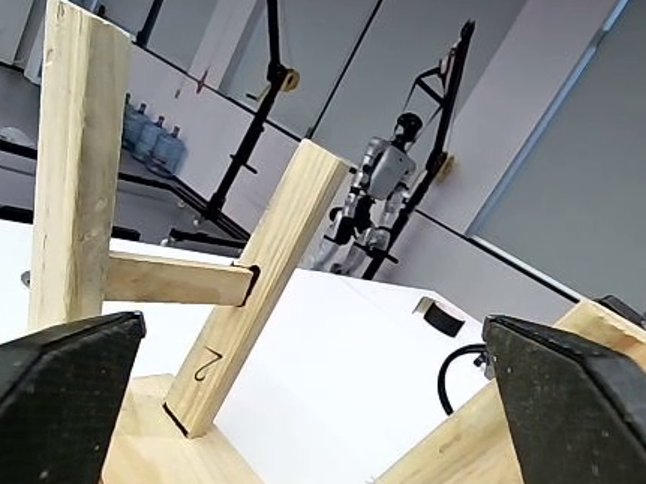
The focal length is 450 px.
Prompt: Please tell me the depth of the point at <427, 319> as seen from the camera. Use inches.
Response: about 43.1 inches

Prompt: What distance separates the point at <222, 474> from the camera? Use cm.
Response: about 31.9 centimetres

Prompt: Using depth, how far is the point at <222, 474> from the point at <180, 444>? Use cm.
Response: about 3.8 centimetres

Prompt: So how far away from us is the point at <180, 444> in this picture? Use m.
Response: about 0.324 metres

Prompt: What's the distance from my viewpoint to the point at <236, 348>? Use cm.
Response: about 32.5 centimetres

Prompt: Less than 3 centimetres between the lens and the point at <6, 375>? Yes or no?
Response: no

